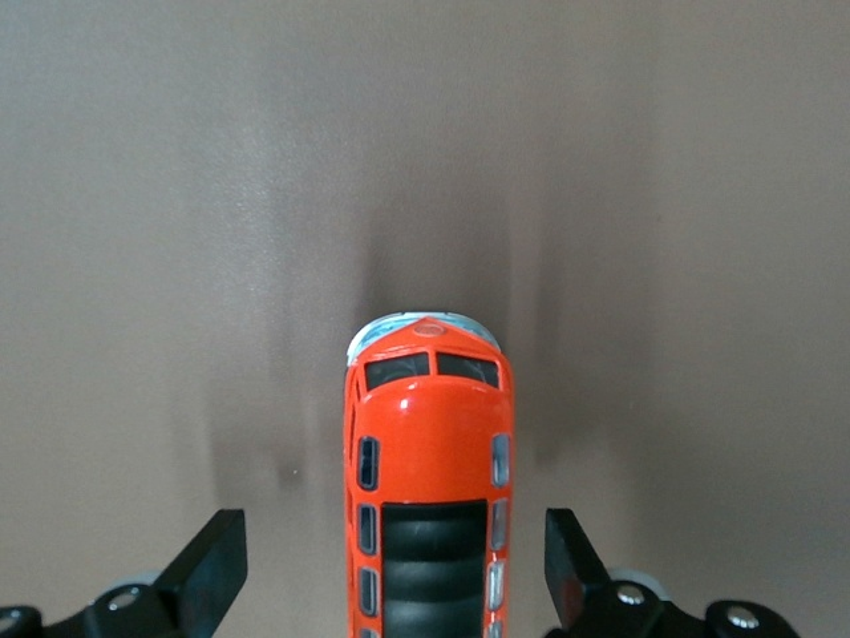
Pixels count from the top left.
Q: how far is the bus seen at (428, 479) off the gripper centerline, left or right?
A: Right: 10 mm.
